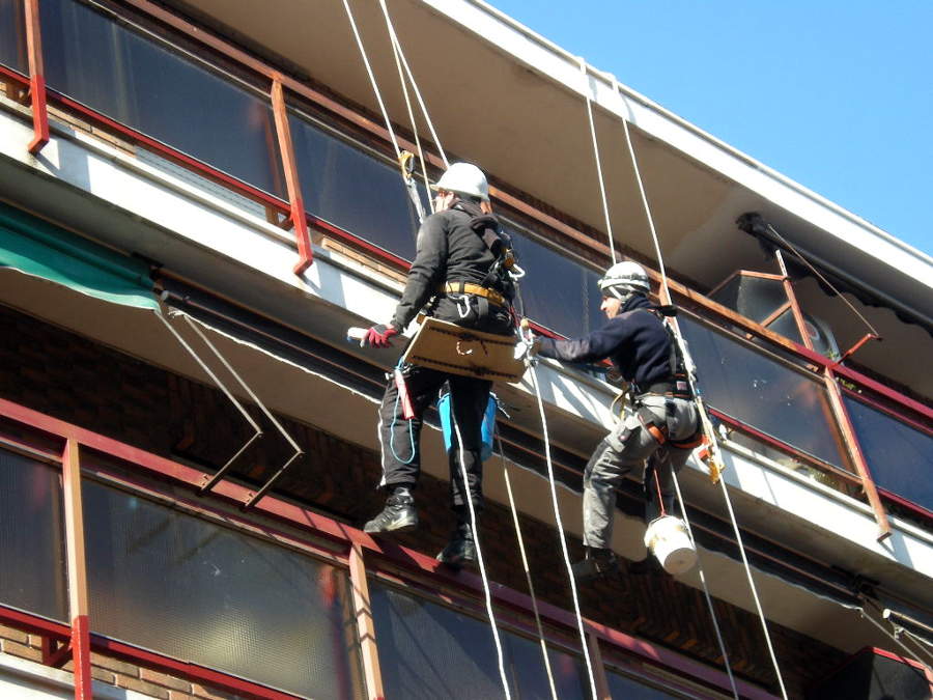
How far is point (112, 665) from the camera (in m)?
9.033
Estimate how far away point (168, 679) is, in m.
9.153
